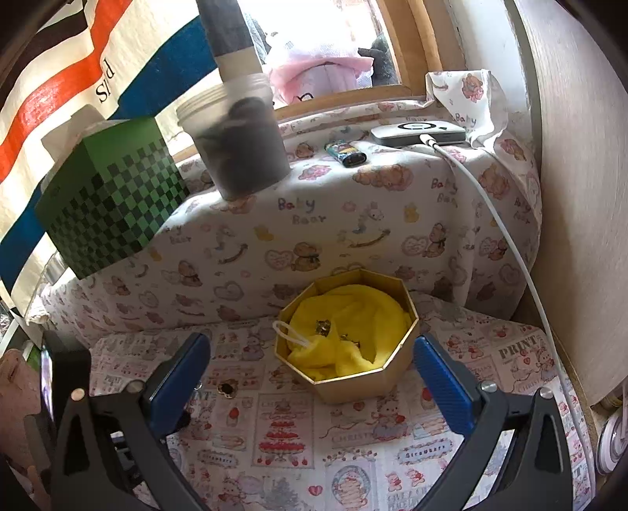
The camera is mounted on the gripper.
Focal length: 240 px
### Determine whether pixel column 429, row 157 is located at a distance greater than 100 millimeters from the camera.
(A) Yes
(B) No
A

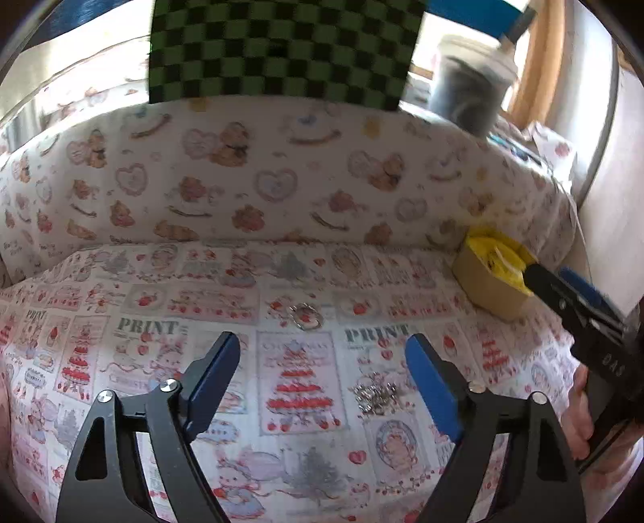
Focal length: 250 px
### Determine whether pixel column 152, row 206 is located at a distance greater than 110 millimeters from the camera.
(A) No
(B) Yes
B

